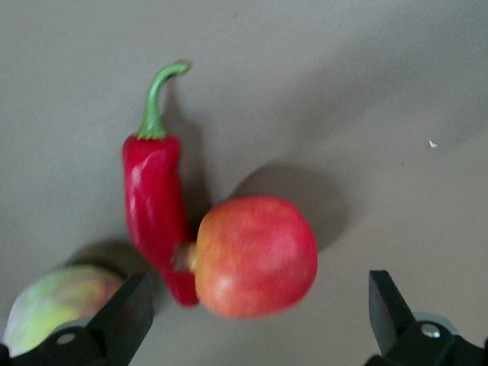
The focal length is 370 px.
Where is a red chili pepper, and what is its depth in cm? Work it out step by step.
Pixel: (154, 201)
Opposite edges: (154, 76), (161, 272)
Apparent span = √((161 − 154)² + (272 − 76)²) = 196 px
True span ≈ 12.8 cm
Distance = focal length × true span / apparent span = 370 × 12.8 / 196 = 24.2 cm
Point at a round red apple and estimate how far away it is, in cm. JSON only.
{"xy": [255, 255], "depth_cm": 20.6}
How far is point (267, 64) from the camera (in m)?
0.23
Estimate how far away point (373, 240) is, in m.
0.27
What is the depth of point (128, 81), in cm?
24.1
